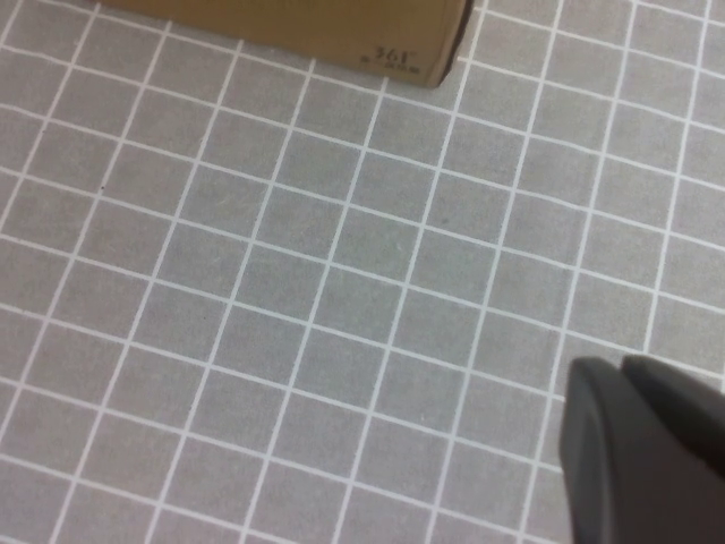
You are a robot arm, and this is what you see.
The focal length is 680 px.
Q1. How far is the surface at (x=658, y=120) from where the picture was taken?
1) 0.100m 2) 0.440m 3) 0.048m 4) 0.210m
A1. 2) 0.440m

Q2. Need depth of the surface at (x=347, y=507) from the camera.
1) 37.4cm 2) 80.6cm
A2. 1) 37.4cm

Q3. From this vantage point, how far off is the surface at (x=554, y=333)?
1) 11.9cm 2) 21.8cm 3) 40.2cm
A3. 3) 40.2cm

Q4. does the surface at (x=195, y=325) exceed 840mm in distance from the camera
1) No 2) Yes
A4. 1) No

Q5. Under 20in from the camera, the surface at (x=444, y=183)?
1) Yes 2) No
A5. 1) Yes

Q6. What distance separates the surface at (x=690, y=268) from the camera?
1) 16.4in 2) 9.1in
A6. 1) 16.4in

